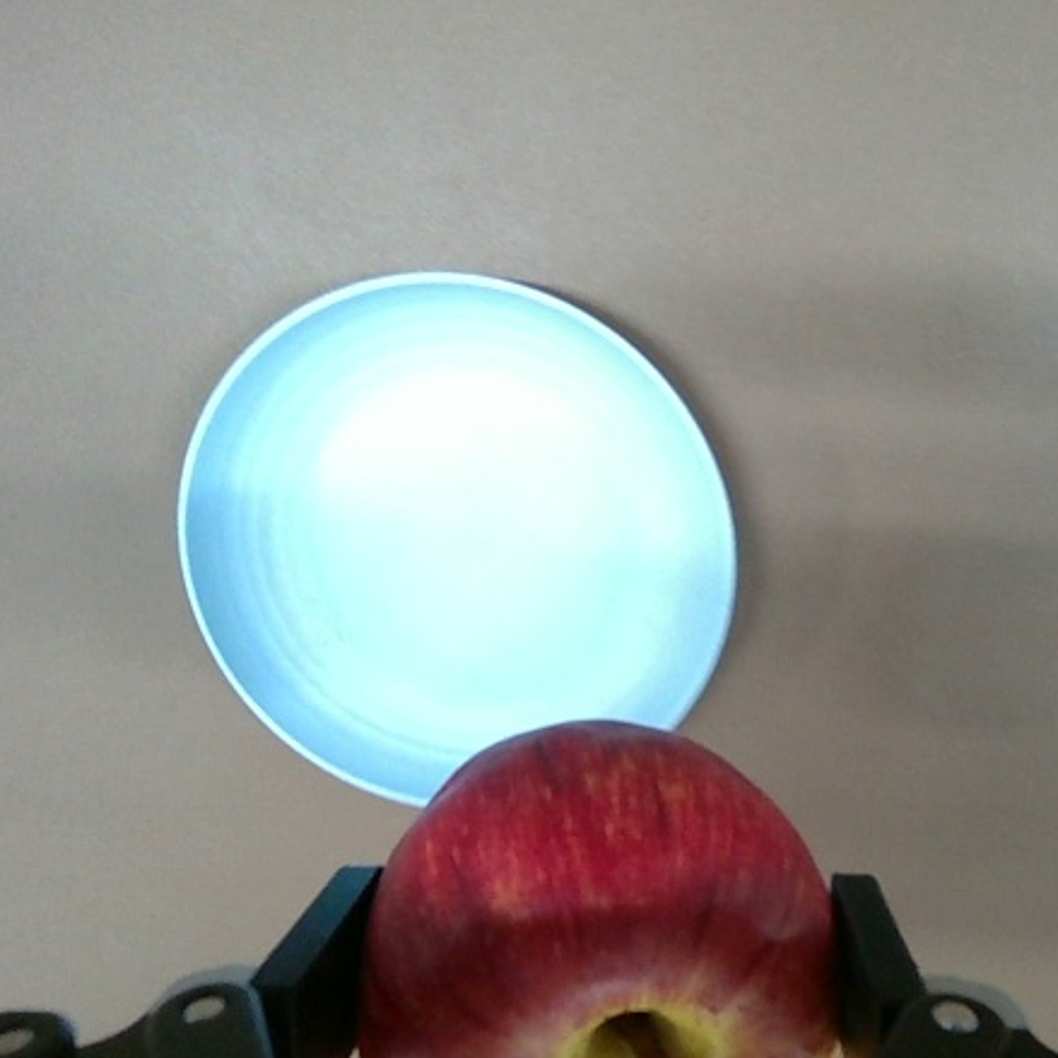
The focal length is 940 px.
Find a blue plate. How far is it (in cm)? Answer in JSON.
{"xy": [456, 519], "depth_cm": 35.2}
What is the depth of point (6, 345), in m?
0.34
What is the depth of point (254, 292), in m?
0.34
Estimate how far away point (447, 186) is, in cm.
32.2
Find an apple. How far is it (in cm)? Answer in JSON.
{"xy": [601, 941], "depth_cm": 12.8}
